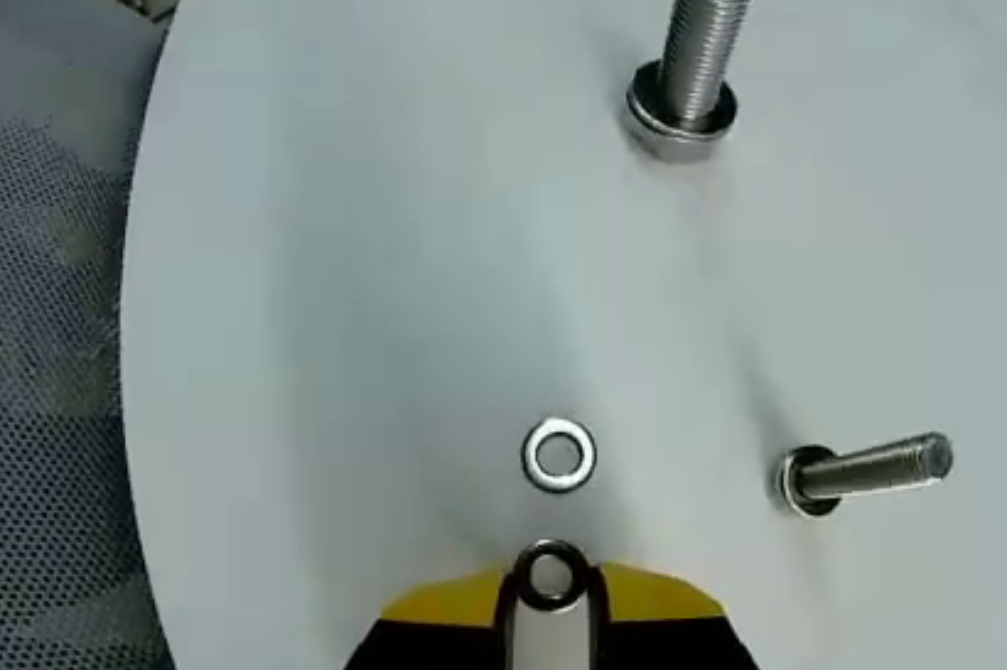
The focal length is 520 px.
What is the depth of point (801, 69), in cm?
17.5
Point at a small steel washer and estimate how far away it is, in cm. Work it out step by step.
Position in the image: (556, 428)
Opposite edges: (559, 418), (559, 492)
Size in the image = 492 - 418 = 74 px
Actual size ~ 1.9 cm
Distance from the camera = focal length * actual size / size in the image = 520 * 1.9 / 74 = 13.4 cm
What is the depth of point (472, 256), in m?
0.151
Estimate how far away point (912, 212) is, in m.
0.153
